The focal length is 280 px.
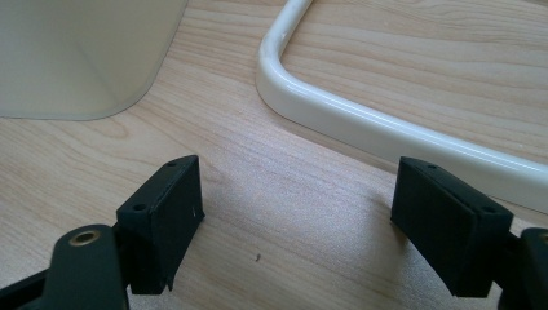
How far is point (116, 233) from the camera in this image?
63mm

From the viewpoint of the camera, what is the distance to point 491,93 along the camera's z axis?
13.4 cm

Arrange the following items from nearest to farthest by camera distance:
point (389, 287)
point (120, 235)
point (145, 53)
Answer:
point (120, 235), point (389, 287), point (145, 53)

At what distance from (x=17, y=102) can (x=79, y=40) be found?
0.050 metres

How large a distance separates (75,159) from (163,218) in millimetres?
77

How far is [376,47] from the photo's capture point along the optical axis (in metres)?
0.150

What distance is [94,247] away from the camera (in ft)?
0.183

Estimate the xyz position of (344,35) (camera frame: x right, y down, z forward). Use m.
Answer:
(0.039, -0.066, 0.154)

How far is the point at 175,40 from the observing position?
0.152m

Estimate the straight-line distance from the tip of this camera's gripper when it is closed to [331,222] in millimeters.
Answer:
24

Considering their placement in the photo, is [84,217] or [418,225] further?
[84,217]

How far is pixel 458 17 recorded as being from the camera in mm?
163

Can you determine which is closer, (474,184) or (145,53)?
(474,184)

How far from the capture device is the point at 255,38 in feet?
0.503

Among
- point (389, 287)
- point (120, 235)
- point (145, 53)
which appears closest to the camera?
point (120, 235)

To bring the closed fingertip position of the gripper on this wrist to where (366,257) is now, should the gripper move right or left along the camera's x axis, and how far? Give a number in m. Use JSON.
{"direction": "right", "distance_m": 0.024}

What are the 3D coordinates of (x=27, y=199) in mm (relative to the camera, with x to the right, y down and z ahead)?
(-95, 17, 107)

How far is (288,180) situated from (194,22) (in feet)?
0.363

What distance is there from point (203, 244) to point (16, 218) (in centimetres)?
7.1

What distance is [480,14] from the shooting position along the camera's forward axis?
0.164 meters

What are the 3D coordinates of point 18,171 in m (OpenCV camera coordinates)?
(-0.104, 0.007, 0.113)

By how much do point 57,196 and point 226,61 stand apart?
0.312 ft

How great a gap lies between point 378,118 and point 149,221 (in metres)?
0.086

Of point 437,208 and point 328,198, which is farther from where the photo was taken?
point 328,198

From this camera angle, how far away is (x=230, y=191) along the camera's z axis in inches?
4.31

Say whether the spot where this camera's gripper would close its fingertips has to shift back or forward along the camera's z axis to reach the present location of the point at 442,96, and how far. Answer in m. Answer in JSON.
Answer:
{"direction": "forward", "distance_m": 0.021}

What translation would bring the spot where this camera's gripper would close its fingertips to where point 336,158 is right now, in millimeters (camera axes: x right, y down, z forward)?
(17, -5, 4)
